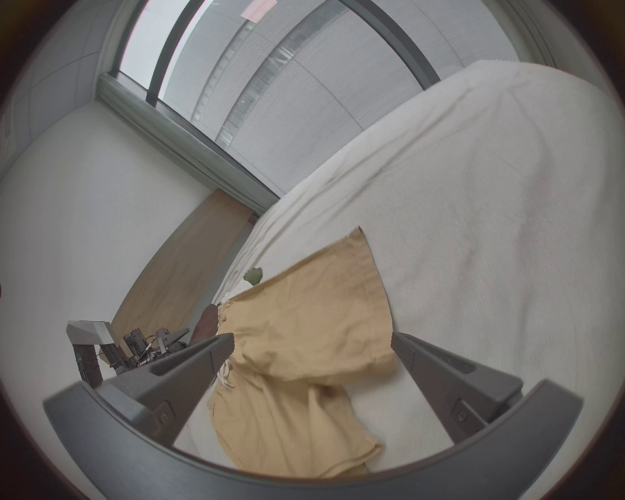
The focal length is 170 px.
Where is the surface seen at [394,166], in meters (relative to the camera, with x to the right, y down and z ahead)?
(0.191, -0.195, 0.342)

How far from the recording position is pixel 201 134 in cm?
108.5

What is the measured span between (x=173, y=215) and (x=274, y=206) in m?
0.787

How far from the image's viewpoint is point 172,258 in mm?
893

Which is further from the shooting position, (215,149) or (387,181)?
(215,149)

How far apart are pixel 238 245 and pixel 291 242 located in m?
0.933

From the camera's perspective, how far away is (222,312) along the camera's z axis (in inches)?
17.71

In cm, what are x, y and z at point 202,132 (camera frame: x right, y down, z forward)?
(-93.0, -100.4, 109.3)

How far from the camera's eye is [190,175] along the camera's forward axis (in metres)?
1.236

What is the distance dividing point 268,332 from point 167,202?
137.5 cm

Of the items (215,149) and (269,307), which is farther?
(215,149)

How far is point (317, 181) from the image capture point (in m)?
0.779

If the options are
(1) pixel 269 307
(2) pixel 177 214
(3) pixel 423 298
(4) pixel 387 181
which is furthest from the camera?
(2) pixel 177 214

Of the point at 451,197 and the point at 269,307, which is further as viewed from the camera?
the point at 269,307

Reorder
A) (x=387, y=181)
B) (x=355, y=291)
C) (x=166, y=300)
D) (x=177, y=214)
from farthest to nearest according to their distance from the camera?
(x=177, y=214), (x=166, y=300), (x=387, y=181), (x=355, y=291)

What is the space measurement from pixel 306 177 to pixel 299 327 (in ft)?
3.908

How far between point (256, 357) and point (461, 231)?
0.316 m

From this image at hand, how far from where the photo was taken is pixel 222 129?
106.6 centimetres

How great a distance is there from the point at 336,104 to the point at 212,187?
1187 millimetres

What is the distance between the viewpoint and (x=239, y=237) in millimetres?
1338

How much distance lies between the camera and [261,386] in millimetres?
227

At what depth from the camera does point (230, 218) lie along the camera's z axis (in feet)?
4.230

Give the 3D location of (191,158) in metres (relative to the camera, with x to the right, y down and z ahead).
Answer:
(-0.961, -0.741, 1.067)
